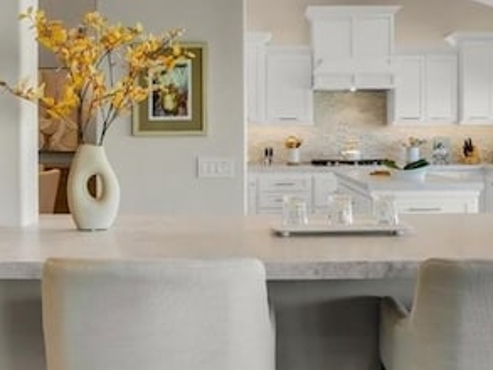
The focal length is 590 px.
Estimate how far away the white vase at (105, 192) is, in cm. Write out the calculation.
Endpoints: (93, 143), (93, 231)
Real size ≈ 28.6 cm
Size in pixels = 231 - 143 = 88 px
Depth = focal length · real size / size in pixels = 590 · 28.6 / 88 = 191.8 cm
